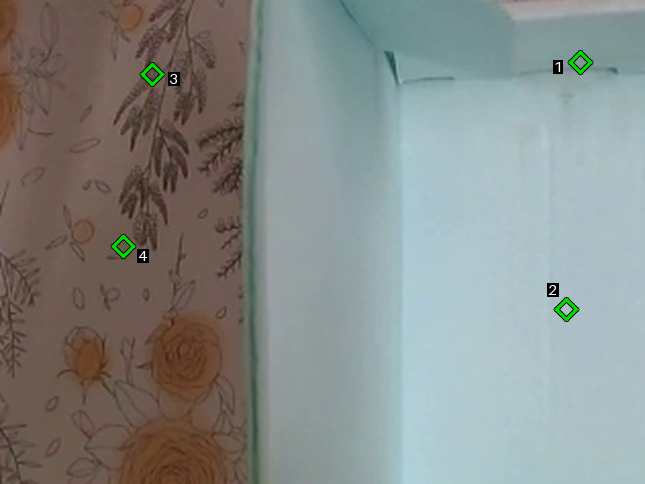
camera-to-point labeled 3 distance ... 30.7 centimeters
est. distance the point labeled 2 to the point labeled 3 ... 17.7 centimeters
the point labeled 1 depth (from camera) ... 22.4 centimeters
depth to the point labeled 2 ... 23.1 centimeters
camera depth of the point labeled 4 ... 29.2 centimeters
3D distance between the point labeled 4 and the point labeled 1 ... 16.7 centimeters
